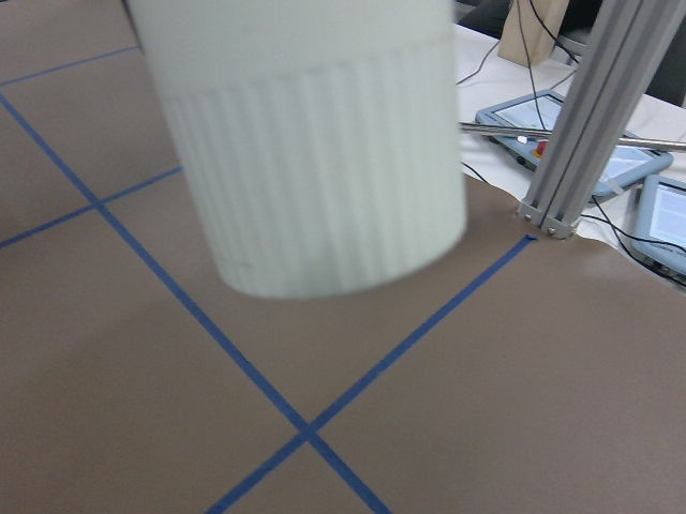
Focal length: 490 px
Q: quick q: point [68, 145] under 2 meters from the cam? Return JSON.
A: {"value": true}
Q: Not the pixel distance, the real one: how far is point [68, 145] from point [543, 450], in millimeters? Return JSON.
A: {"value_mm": 722}
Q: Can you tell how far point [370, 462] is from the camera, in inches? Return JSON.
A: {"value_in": 16}
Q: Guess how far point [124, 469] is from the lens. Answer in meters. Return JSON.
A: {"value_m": 0.39}
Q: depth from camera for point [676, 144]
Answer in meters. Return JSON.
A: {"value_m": 0.86}
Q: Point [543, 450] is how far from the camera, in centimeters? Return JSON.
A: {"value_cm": 41}
